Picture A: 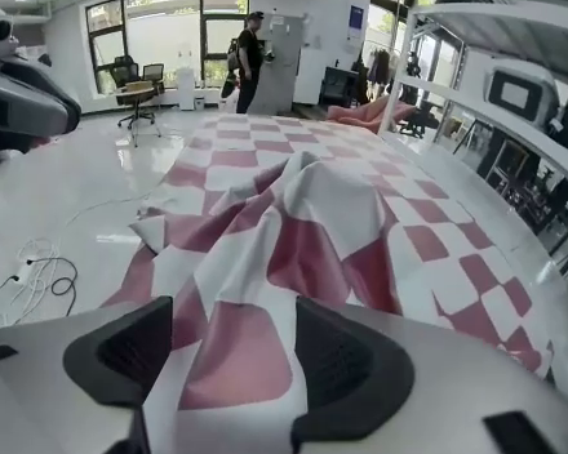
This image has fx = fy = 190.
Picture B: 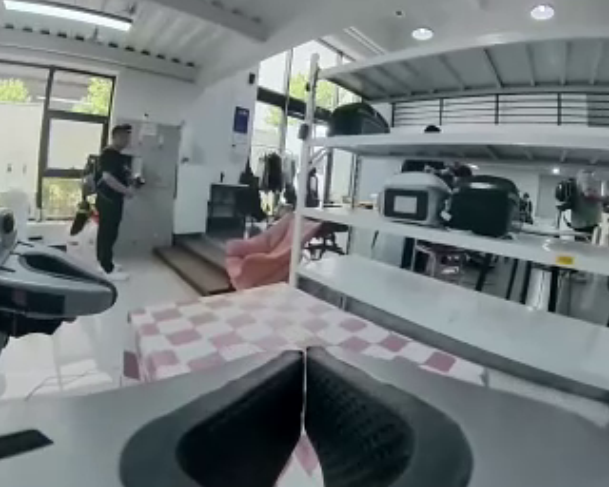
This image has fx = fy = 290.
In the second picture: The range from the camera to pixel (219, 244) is 4.1 m.
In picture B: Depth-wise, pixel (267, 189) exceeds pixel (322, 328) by 4.4 m.
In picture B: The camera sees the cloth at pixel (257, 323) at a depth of 0.8 m.
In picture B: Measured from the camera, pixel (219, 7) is 2.2 m away.
